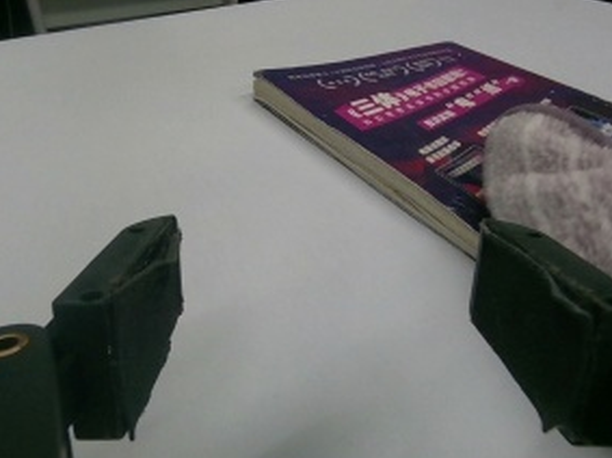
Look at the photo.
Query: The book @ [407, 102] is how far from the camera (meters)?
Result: 0.280 m
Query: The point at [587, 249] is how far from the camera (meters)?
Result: 0.139 m
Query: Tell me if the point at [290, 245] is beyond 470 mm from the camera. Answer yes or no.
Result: no
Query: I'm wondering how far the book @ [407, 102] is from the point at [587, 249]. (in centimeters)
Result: 16.4 cm
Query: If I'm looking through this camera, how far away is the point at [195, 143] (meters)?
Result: 0.245 m
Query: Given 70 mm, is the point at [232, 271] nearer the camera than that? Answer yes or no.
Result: no
